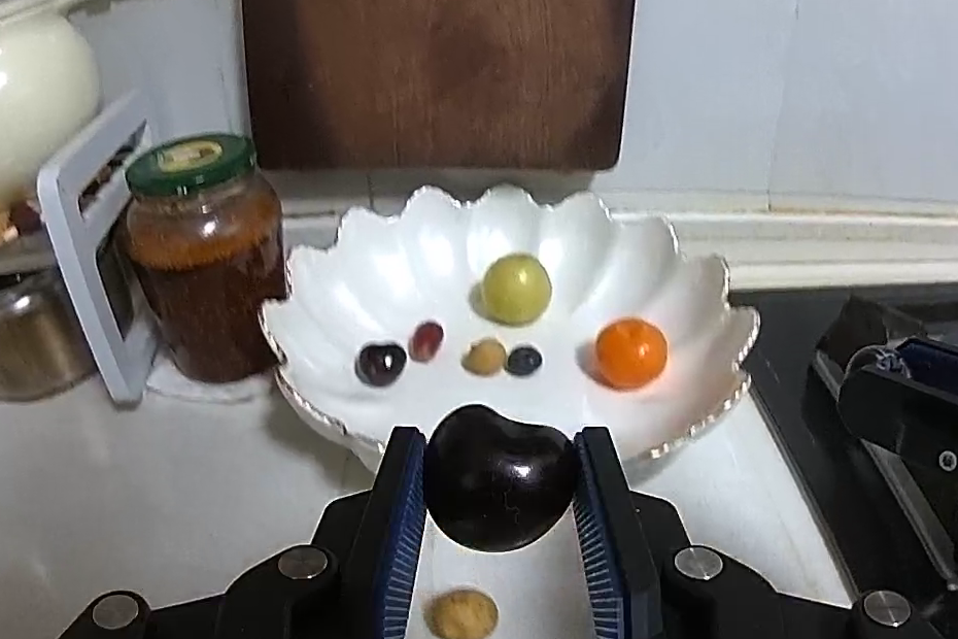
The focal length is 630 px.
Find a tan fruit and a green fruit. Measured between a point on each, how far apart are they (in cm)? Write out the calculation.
Tan fruit: pixel (460, 616), depth ≈ 24.0 cm
Green fruit: pixel (516, 287), depth ≈ 42.1 cm
Difference across the image ≈ 14.0 cm
Depth difference = 42.1 - 24.0 = 18.1 cm
Distance = √(difference across the image² + depth difference²) = √(14.0² + 18.1²) = 22.9 cm
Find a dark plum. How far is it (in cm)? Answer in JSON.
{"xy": [500, 491], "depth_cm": 10.8}
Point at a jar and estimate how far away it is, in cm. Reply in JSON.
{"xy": [207, 267], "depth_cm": 33.3}
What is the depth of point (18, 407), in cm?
34.9
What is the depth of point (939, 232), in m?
0.53
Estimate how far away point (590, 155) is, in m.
0.45
